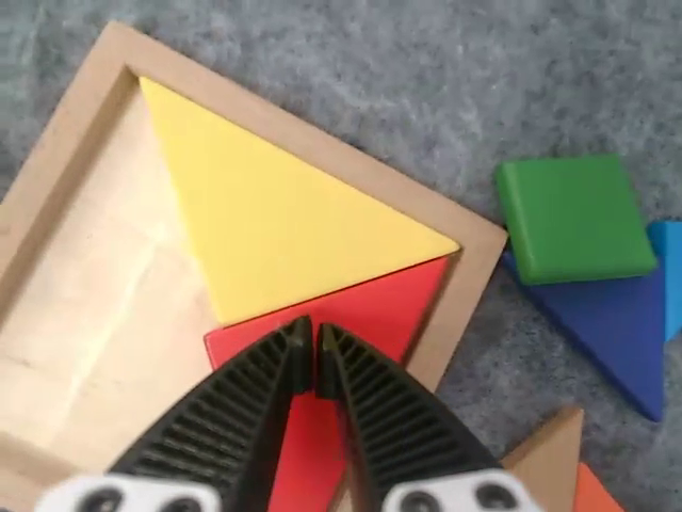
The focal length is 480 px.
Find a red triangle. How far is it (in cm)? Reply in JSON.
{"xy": [382, 309], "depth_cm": 13.2}
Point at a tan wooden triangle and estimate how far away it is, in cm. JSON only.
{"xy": [544, 463], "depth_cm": 13.6}
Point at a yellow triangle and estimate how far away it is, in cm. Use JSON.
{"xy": [282, 235], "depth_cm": 13.1}
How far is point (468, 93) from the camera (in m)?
0.145
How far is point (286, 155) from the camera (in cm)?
13.2
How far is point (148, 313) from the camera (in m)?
0.134
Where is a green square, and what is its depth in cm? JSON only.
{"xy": [573, 221], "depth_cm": 13.2}
